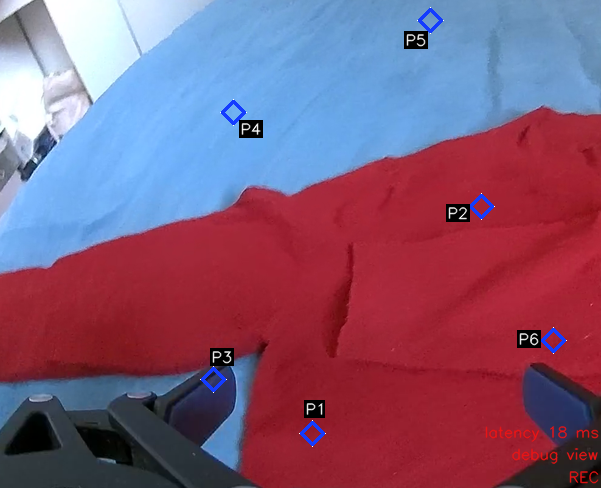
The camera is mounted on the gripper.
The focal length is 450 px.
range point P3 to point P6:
19 cm
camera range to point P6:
22 cm
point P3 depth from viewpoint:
11 cm
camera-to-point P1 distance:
22 cm
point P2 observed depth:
31 cm
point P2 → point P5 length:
43 cm
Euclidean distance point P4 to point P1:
39 cm
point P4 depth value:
51 cm
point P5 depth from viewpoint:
60 cm
